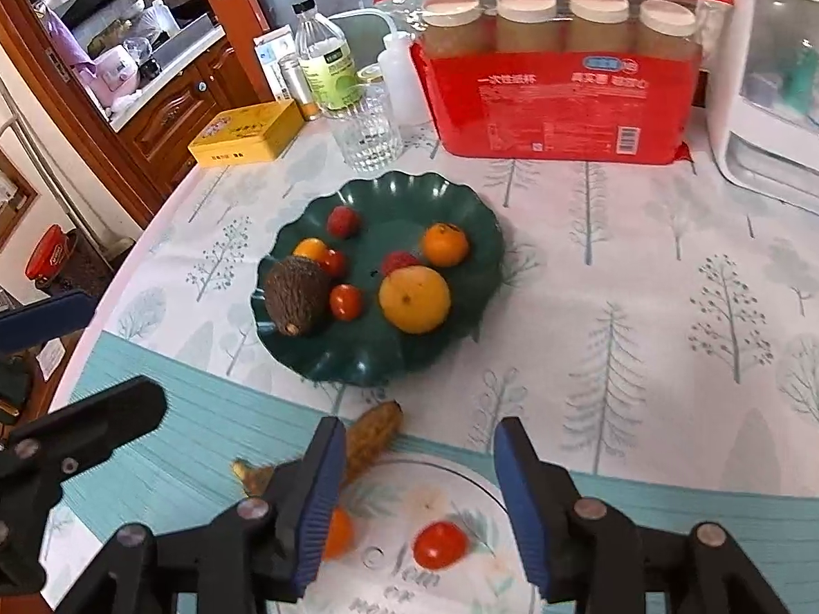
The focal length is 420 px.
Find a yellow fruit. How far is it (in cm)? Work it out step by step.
Location: (416, 299)
Edge pixels: (382, 311), (448, 289)
Size in pixels = √((448 - 382)² + (311 - 289)²) = 70 px
Actual size ≈ 5.4 cm
Depth = focal length × actual size / size in pixels = 420 × 5.4 / 70 = 32.4 cm
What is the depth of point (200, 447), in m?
0.35
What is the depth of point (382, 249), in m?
0.41
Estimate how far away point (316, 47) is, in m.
0.49
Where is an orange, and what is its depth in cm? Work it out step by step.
Location: (443, 243)
Edge pixels: (421, 245), (469, 245)
Size in pixels = 469 - 421 = 48 px
Actual size ≈ 4.2 cm
Depth = focal length × actual size / size in pixels = 420 × 4.2 / 48 = 36.8 cm
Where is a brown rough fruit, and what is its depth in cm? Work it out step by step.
Location: (297, 286)
Edge pixels: (291, 335), (300, 256)
Size in pixels = √((300 - 291)² + (335 - 256)²) = 80 px
Actual size ≈ 6.8 cm
Depth = focal length × actual size / size in pixels = 420 × 6.8 / 80 = 35.7 cm
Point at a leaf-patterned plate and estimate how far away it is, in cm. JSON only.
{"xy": [366, 352], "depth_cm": 35.1}
